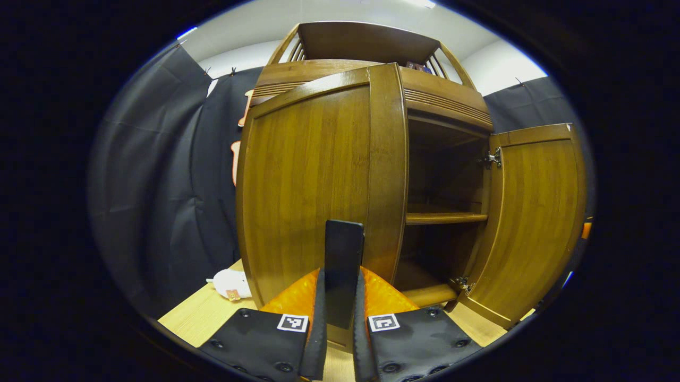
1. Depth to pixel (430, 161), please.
The camera is 25in from pixel (430, 161).
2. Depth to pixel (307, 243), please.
The camera is 7in from pixel (307, 243).
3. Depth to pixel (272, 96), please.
The camera is 10in from pixel (272, 96).
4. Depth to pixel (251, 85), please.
The camera is 30in from pixel (251, 85).
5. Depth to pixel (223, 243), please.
The camera is 32in from pixel (223, 243).
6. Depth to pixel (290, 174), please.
The camera is 8in from pixel (290, 174).
